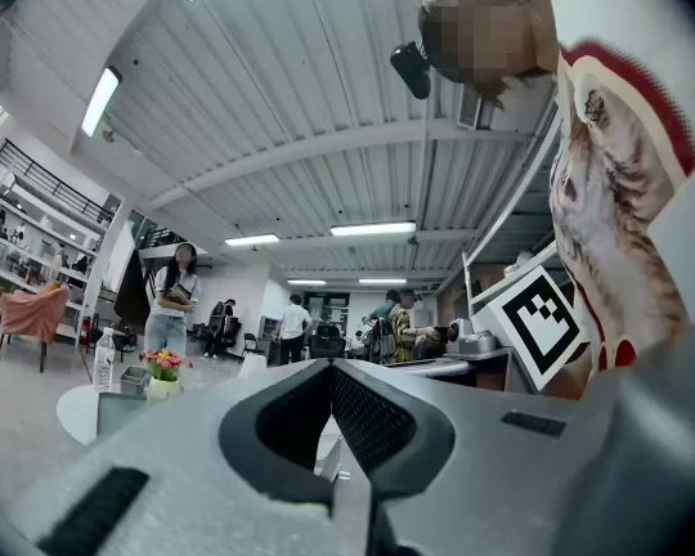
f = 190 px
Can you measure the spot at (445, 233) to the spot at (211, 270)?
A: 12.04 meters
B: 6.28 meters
B: 6.28 meters
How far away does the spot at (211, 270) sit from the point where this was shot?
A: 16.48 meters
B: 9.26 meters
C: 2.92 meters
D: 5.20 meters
D: 5.20 meters
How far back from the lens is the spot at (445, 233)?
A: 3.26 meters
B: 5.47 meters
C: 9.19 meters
A: 3.26 meters
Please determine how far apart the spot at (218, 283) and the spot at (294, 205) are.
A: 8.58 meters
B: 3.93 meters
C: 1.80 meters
B: 3.93 meters
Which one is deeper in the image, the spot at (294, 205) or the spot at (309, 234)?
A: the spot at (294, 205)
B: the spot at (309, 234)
B: the spot at (309, 234)
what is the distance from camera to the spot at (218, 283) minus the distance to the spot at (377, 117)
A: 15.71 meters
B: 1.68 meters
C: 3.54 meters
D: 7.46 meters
C: 3.54 meters
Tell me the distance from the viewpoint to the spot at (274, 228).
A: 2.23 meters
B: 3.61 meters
B: 3.61 meters
